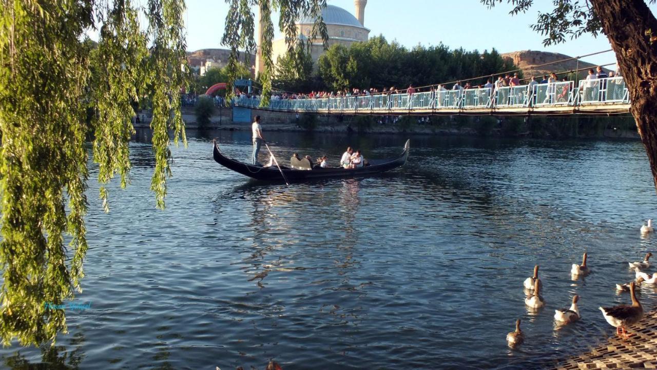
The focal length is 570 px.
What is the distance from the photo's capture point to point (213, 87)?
70.0 m

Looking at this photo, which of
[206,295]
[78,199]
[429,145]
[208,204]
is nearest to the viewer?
[78,199]

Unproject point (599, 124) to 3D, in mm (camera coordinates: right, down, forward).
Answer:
(32182, -7230, 67688)

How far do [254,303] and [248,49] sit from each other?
4.33 meters

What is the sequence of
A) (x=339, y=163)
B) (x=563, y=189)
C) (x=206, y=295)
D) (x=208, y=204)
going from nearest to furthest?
(x=206, y=295) → (x=208, y=204) → (x=563, y=189) → (x=339, y=163)

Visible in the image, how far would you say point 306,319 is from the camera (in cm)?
902

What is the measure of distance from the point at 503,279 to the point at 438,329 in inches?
121

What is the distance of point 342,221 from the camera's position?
16.5 metres

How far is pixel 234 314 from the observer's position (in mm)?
9109

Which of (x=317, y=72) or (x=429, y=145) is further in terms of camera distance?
(x=317, y=72)

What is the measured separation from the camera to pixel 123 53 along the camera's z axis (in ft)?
23.0

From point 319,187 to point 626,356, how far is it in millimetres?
16681

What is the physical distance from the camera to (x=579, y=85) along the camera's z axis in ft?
60.4

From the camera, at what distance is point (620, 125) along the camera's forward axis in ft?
218

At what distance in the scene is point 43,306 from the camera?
498 centimetres

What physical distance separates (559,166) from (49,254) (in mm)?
34526

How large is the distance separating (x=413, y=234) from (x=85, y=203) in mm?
9725

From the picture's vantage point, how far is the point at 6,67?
4445mm

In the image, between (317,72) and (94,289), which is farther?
(317,72)

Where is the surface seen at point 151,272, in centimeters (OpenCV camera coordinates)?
(-343, 168, 1102)

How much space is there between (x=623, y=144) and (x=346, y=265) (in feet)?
177

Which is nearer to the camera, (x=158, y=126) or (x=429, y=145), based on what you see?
(x=158, y=126)

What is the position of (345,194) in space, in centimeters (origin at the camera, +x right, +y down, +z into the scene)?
(64, 36, 2169)
